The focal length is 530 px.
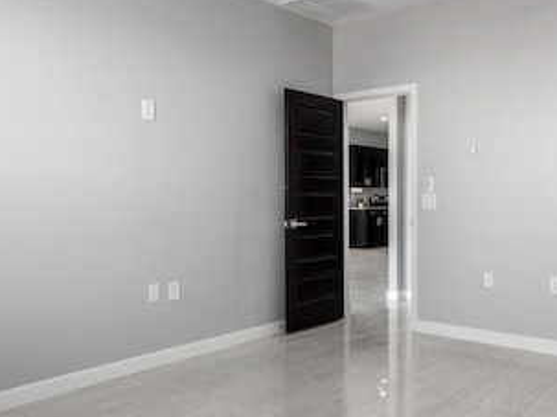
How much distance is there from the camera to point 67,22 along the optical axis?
136 inches

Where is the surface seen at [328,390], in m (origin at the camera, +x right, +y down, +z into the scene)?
(0.32, 1.11, 3.30)

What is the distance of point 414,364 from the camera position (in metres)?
3.71

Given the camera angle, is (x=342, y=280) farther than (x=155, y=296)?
Yes

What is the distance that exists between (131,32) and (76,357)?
84.8 inches

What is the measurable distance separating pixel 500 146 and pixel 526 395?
193 centimetres

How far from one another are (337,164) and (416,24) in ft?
4.80

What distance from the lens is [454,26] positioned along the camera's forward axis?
429 centimetres

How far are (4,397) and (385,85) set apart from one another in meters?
3.67

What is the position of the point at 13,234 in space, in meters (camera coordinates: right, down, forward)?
(-1.48, 0.14, 3.27)

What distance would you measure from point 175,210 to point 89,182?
0.66 meters

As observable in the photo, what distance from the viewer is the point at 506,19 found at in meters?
3.97

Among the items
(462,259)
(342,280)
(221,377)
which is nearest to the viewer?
(221,377)

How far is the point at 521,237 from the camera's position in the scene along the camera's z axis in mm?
3944

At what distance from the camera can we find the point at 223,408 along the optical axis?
3094mm

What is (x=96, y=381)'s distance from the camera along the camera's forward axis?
3629mm

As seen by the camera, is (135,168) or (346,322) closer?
(135,168)

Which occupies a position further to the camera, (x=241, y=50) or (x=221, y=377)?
(x=241, y=50)

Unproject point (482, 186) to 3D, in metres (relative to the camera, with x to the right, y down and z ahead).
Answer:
(1.67, -0.18, 4.16)

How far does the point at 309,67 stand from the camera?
5012 mm

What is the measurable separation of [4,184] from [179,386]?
1.57m

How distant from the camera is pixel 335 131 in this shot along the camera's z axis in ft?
16.6

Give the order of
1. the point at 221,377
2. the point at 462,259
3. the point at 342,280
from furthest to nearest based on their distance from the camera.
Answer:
the point at 342,280
the point at 462,259
the point at 221,377
